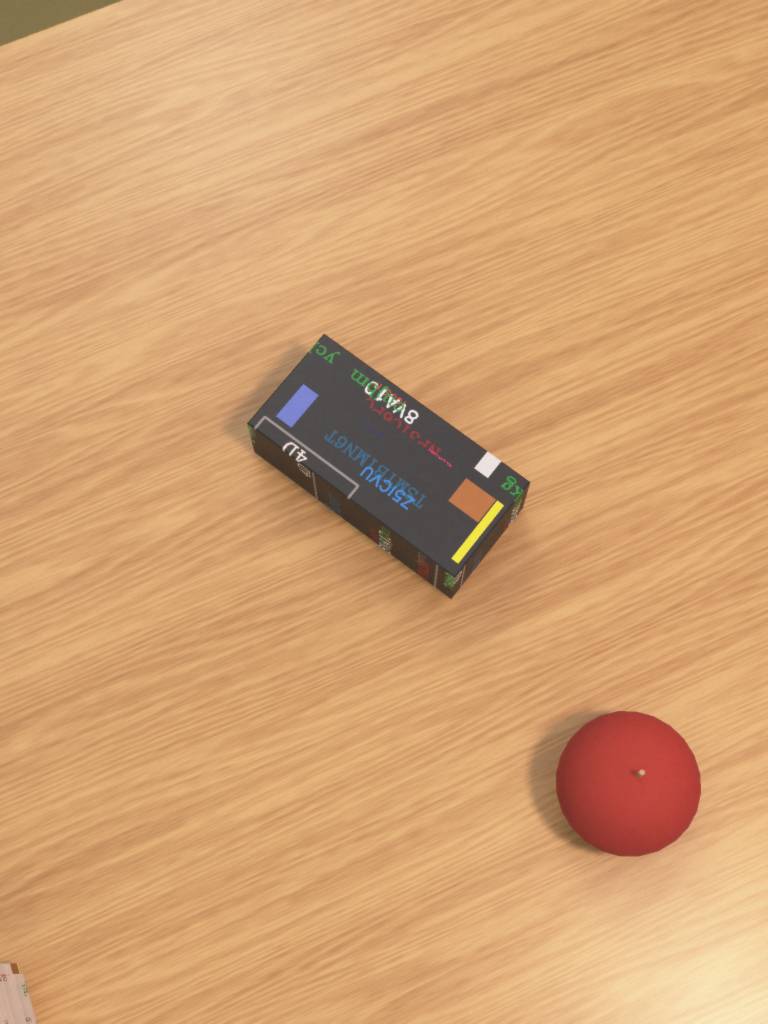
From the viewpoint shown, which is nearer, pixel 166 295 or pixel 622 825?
pixel 622 825

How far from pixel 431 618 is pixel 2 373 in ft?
0.916

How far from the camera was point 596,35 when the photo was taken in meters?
0.894

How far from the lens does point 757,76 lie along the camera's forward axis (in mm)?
885

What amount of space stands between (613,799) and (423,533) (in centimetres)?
16.3

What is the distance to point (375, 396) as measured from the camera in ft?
2.540

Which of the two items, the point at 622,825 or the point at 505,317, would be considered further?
the point at 505,317

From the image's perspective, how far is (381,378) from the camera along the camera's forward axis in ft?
2.549

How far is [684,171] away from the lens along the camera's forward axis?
866 mm

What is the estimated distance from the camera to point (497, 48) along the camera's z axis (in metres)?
0.891

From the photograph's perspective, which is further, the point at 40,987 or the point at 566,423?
the point at 566,423

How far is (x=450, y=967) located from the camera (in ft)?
2.408

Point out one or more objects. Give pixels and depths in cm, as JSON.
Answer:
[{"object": "box", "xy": [388, 465], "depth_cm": 76.3}]

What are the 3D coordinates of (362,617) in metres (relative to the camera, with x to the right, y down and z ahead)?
(-0.012, 0.057, 0.787)

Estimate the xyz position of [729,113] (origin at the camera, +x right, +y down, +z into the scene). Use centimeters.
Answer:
(20.6, -23.8, 87.7)

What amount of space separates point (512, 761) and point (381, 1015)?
0.142m

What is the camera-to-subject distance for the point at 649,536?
31.49 inches

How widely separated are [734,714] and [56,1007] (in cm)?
37.6
